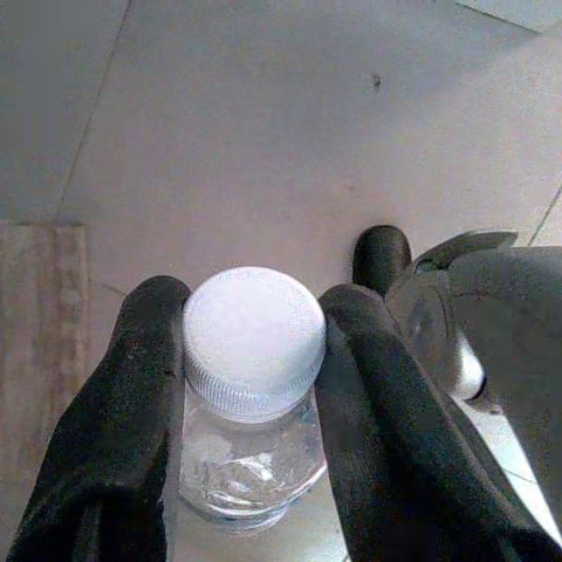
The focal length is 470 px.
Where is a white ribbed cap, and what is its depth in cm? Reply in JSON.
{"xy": [254, 324], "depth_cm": 8.5}
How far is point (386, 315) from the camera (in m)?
0.09
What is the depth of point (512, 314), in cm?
19.9
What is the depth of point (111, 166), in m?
0.65
